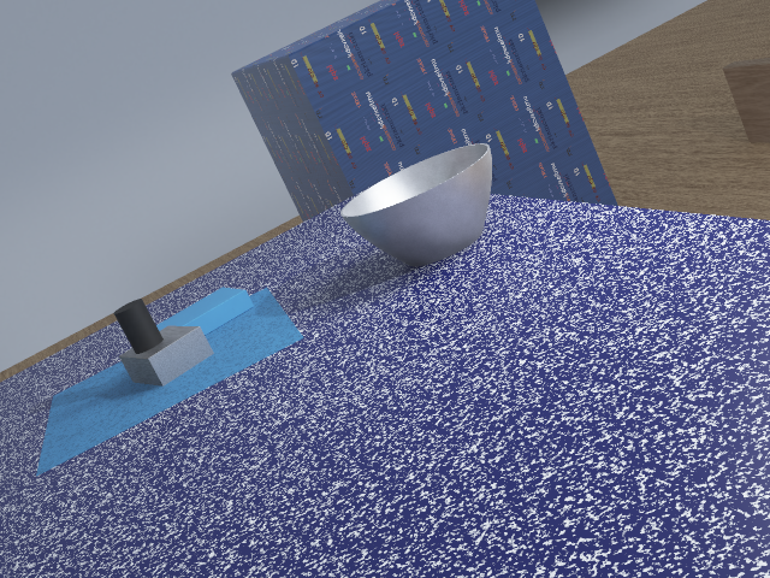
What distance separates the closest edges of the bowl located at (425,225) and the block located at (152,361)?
17.0 centimeters.
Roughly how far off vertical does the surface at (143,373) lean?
0 degrees.
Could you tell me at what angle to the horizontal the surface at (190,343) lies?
90 degrees.
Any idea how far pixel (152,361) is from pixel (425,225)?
28.0 centimeters.
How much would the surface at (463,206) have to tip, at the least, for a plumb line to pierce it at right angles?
63 degrees.
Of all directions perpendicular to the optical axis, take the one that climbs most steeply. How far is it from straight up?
15 degrees.
